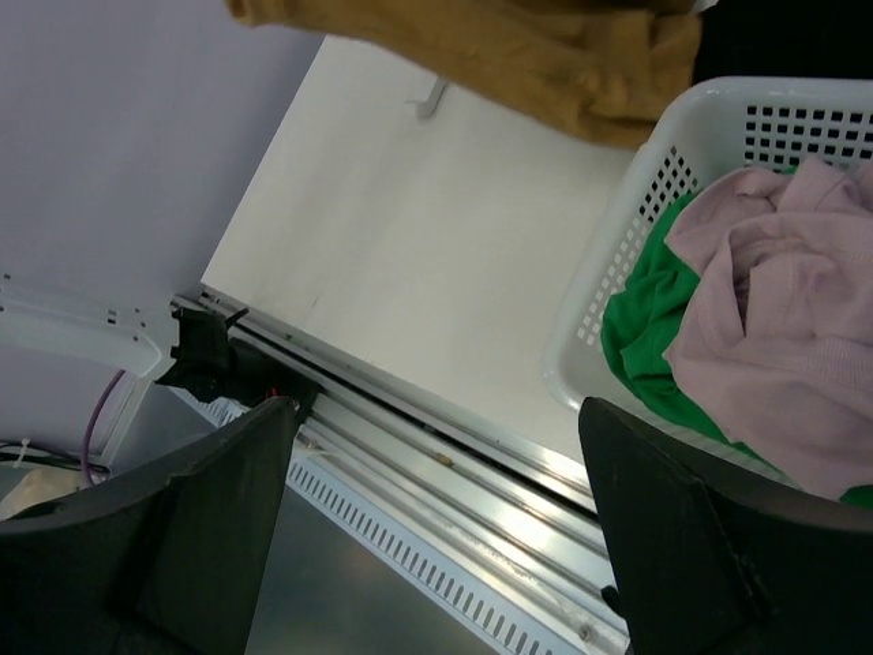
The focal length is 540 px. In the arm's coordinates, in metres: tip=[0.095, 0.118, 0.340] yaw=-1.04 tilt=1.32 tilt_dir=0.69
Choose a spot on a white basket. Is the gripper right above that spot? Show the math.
White basket: at (731, 123)
Going straight down, the gripper lands at: (667, 499)
Error right in the picture ≈ 0.102 m
Error up in the picture ≈ 0.252 m
Picture right, in the arm's axes = (cos(yaw), sin(yaw)) = (cos(-1.04), sin(-1.04)) = (0.506, -0.862)
Picture up, in the arm's axes = (-sin(yaw), cos(yaw)) = (0.862, 0.506)
Move = error right × picture right + error up × picture up = 0.102 × (0.506, -0.862) + 0.252 × (0.862, 0.506) = (0.269, 0.040) m
New position = tip + move = (0.095, 0.118) + (0.269, 0.040) = (0.364, 0.158) m
Distance to move = √(0.269² + 0.040²) = 0.272 m
Lined up (within 0.02 m)? 0.272 ≥ 0.02, so no
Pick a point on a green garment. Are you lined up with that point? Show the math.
Green garment: at (644, 314)
Going straight down, the gripper lands at: (667, 499)
Error right in the picture ≈ 0.020 m (measured in the arm's xy plane; from this camera angle, the point appears left of the landing spot)
Error up in the picture ≈ 0.115 m
Picture right, in the arm's axes = (cos(yaw), sin(yaw)) = (cos(-1.04), sin(-1.04)) = (0.506, -0.862)
Picture up, in the arm's axes = (-sin(yaw), cos(yaw)) = (0.862, 0.506)
Move = error right × picture right + error up × picture up = 0.020 × (0.506, -0.862) + 0.115 × (0.862, 0.506) = (0.109, 0.041) m
New position = tip + move = (0.095, 0.118) + (0.109, 0.041) = (0.204, 0.159) m
Distance to move = √(0.109² + 0.041²) = 0.116 m
Lined up (within 0.02 m)? 0.116 ≥ 0.02, so no
